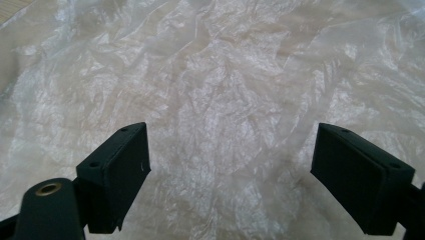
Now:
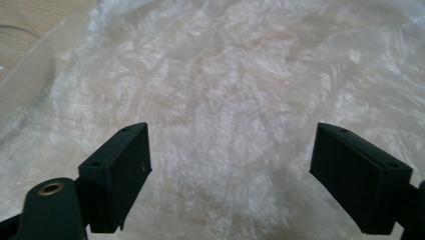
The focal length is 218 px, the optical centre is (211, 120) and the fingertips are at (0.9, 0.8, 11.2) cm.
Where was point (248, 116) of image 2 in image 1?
[235, 118]
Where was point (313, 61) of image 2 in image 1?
[306, 56]
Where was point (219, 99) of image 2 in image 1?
[203, 99]
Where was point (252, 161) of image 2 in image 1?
[239, 169]
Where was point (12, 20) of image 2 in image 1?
out of view
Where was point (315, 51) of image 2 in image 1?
[308, 45]
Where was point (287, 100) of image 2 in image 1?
[277, 100]
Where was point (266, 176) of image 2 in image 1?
[254, 187]
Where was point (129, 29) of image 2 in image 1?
[104, 19]
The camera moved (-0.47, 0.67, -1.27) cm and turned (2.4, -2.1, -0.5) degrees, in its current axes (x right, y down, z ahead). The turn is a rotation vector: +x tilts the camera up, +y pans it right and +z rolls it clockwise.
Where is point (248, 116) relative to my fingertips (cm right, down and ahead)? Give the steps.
Same point in image 1: (235, 118)
Lens distortion: small
With the camera's turn undone = (235, 118) rotated by (-2.4, 2.1, 0.5) degrees = (243, 127)
Shift in y = 127 − 116 = 11 px
Pixels from centre = 127 − 120 = 7 px
Depth = (focal length × move down − pixels from centre × move ahead) ÷ shift = (218 × 0.67 − 7 × (-1.27)) ÷ 11 = (146.06 − (-8.89)) ÷ 11 = 154.95 ÷ 11 = 14.1 cm
Right of the camera = (x − centre x) × depth ÷ focal length = (248 − 211) × 14.1 ÷ 218 = 2.4 cm
Down from the camera = (y − centre y) × depth ÷ focal length = (116 − 120) × 14.1 ÷ 218 = -0.3 cm
From the fingertips = (right, down, depth) − fingertips = (2.4, -0.3, 14.1) − (0.9, 0.8, 11.2) = (1.5, -1.1, 2.9) cm
Would closing now pinch that exact spot? no
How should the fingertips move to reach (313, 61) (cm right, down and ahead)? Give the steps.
Same point in image 1: (306, 56)
Lens distortion: small
With the camera's turn undone = (306, 56) rotated by (-2.4, 2.1, 0.5) degrees = (315, 66)
Shift in y = 66 − 61 = 5 px, too small to triangulate
Depth ≈ 15.3 cm
Right of the camera = (x − centre x) × depth ÷ focal length = (313 − 211) × 15.3 ÷ 218 = 7.2 cm
Down from the camera = (y − centre y) × depth ÷ focal length = (61 − 120) × 15.3 ÷ 218 = -4.1 cm
From the fingertips = (right, down, depth) − fingertips = (7.2, -4.1, 15.3) − (0.9, 0.8, 11.2) = (6.3, -4.9, 4.1) cm
Would closing now pinch that exact spot? no
